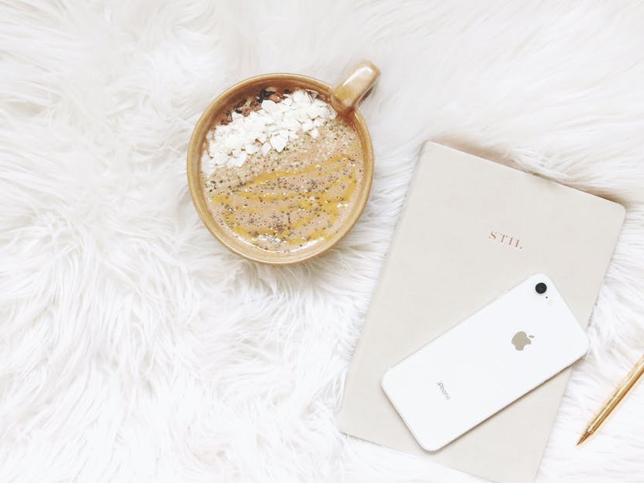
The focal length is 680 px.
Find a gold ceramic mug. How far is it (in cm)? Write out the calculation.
Location: (293, 82)
Endpoints: (214, 235), (369, 63)
Size in the image = sqrt((369 - 214)^2 + (235 - 63)^2) = 232 px
True size ≈ 15.1 cm
Depth = focal length * true size / size in the image = 680 * 15.1 / 232 = 44.3 cm
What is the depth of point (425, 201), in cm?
47.2
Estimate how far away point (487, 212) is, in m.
0.474
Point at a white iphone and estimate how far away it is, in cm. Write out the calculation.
Location: (484, 363)
Endpoints: (401, 417), (568, 309)
Size in the image = sqrt((568 - 401)^2 + (417 - 309)^2) = 199 px
True size ≈ 13.9 cm
Depth = focal length * true size / size in the image = 680 * 13.9 / 199 = 47.5 cm
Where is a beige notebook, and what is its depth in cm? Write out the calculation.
Location: (463, 276)
Endpoints: (418, 454), (521, 173)
Size in the image = sqrt((521 - 418)^2 + (454 - 173)^2) = 299 px
True size ≈ 20.8 cm
Depth = focal length * true size / size in the image = 680 * 20.8 / 299 = 47.3 cm
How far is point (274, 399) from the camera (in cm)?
48.6
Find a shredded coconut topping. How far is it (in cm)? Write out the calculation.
Location: (265, 129)
Endpoints: (202, 157), (327, 102)
Size in the image = sqrt((327 - 202)^2 + (157 - 102)^2) = 137 px
True size ≈ 9.1 cm
Depth = focal length * true size / size in the image = 680 * 9.1 / 137 = 45.2 cm
